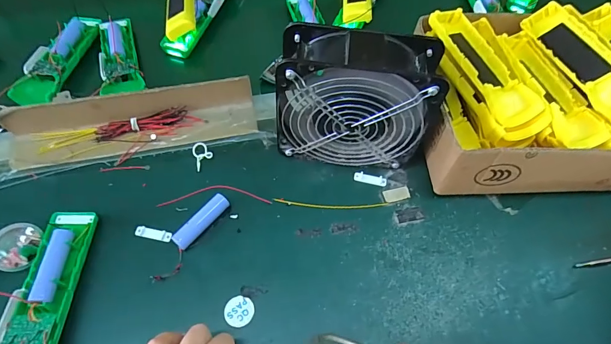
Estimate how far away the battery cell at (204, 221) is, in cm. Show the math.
Opposite edges: (176, 245), (226, 197)
Actual span ≈ 7.2 cm
Span in the image = sqrt((226 - 176)^2 + (245 - 197)^2) = 69 px
Focal length ≈ 360 px
Depth = focal length * actual span / span in the image = 360 * 7.2 / 69 = 37.6 cm
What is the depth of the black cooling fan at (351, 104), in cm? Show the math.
Opposite edges: (276, 92), (448, 92)
Actual span ≈ 17.9 cm
Span in the image = 448 - 276 = 172 px
Depth = focal length * actual span / span in the image = 360 * 17.9 / 172 = 37.5 cm
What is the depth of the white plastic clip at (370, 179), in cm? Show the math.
Opposite edges: (353, 175), (387, 182)
Actual span ≈ 3.9 cm
Span in the image = sqrt((387 - 353)^2 + (182 - 175)^2) = 35 px
Depth = focal length * actual span / span in the image = 360 * 3.9 / 35 = 40.1 cm
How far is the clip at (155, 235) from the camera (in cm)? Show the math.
Opposite edges: (135, 230), (171, 237)
Actual span ≈ 3.8 cm
Span in the image = sqrt((171 - 135)^2 + (237 - 230)^2) = 37 px
Depth = focal length * actual span / span in the image = 360 * 3.8 / 37 = 37.0 cm
